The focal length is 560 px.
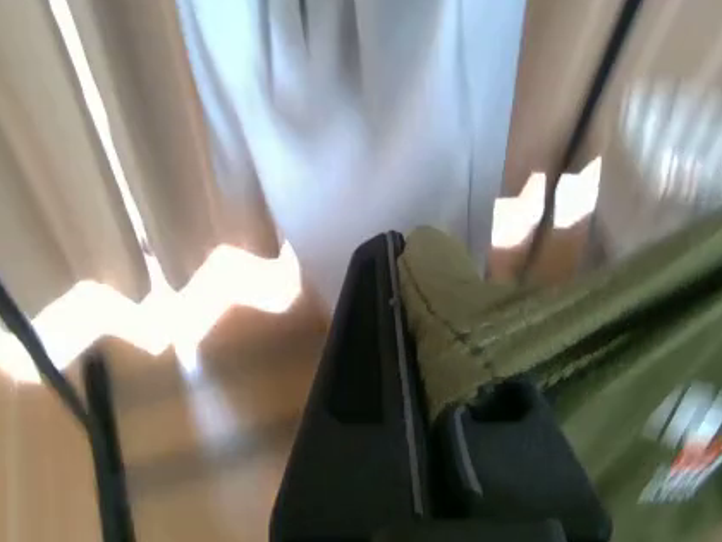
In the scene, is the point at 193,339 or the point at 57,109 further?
the point at 193,339

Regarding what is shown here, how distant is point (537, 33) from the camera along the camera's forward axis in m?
0.828

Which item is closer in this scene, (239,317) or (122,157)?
(122,157)

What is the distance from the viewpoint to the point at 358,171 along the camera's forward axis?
0.510 meters

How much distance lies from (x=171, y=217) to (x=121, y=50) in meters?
0.294

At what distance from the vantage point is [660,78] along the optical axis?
3.273ft

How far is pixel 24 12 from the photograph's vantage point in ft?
2.067

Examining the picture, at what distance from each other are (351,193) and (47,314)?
2.360 ft

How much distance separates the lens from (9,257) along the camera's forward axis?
85.2 centimetres

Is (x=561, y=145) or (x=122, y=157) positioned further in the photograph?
(x=561, y=145)

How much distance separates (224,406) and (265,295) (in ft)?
0.799

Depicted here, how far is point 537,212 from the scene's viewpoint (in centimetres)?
117.1

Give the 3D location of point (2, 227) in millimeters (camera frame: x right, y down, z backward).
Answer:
(-515, -62, -804)

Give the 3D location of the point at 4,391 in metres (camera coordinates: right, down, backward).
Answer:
(-0.602, 0.203, -0.941)

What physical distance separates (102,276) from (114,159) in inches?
9.83

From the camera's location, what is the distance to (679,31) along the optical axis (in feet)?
3.050

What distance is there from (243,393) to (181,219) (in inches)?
12.48

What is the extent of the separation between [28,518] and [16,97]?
60.3 cm

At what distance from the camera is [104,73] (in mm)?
718

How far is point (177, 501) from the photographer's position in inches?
34.04

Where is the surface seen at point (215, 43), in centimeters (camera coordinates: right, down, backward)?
(-13.8, -21.7, -53.6)
